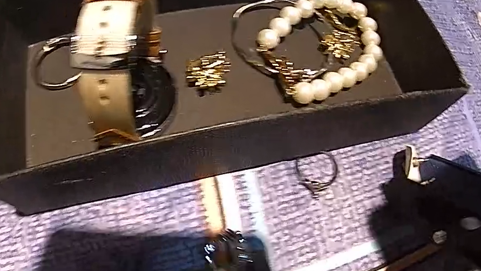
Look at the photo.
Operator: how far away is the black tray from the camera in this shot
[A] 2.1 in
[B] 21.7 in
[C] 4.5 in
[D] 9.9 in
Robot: C
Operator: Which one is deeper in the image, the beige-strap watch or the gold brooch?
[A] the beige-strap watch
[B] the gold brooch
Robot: B
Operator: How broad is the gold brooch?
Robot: 0.8 in
